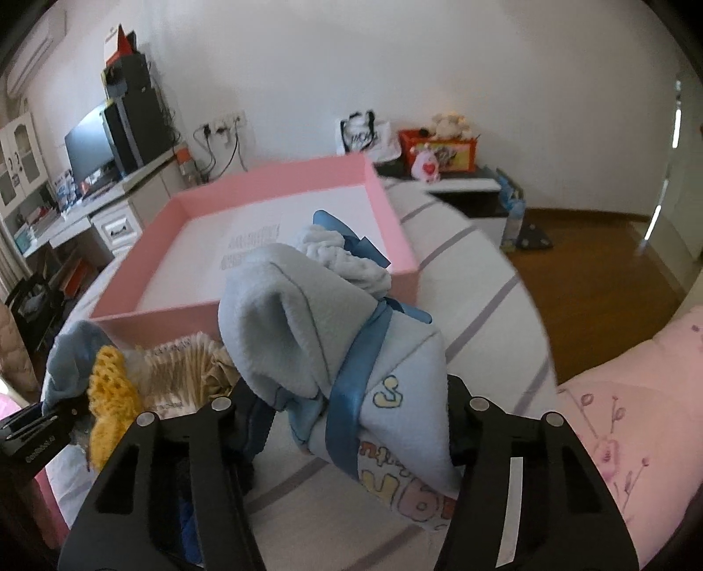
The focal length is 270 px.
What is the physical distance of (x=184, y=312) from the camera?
0.154 metres

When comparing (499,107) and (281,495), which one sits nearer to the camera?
(281,495)

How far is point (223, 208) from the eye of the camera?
34.3 centimetres

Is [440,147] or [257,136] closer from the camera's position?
[440,147]

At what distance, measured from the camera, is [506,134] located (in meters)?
1.093

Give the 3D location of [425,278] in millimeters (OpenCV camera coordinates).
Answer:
(60, -4, 207)

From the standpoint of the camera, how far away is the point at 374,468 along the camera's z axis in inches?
2.83

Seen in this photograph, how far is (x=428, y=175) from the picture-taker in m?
0.993

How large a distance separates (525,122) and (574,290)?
2.992ft

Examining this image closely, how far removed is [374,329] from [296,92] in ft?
4.121

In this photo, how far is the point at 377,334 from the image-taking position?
3.66 inches

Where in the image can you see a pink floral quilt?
(632, 417)

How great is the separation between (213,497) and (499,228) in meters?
1.300

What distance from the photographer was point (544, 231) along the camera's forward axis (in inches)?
53.66

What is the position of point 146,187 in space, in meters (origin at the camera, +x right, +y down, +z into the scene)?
(-0.838, -0.398, 0.839)

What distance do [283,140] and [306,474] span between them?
4.308ft

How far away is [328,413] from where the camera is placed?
0.261 ft

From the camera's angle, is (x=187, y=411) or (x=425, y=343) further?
(x=187, y=411)

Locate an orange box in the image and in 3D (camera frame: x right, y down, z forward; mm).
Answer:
(444, 149), at (403, -565, 1000)
